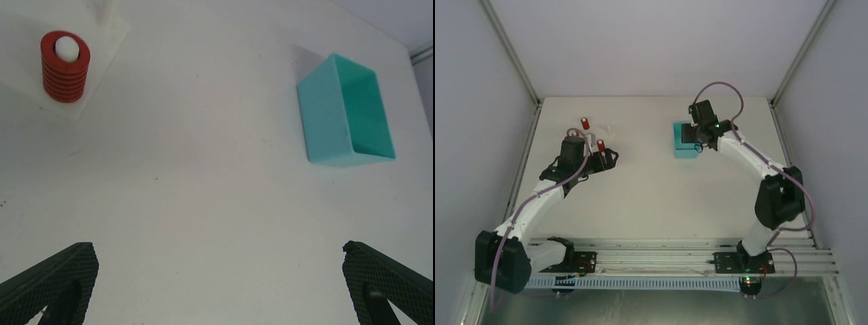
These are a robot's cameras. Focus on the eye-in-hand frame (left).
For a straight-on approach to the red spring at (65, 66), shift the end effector 0.101 meters left and 0.056 meters up.
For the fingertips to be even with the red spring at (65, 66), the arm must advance 0.116 meters.
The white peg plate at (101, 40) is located 0.246 meters from the end effector's fingertips.
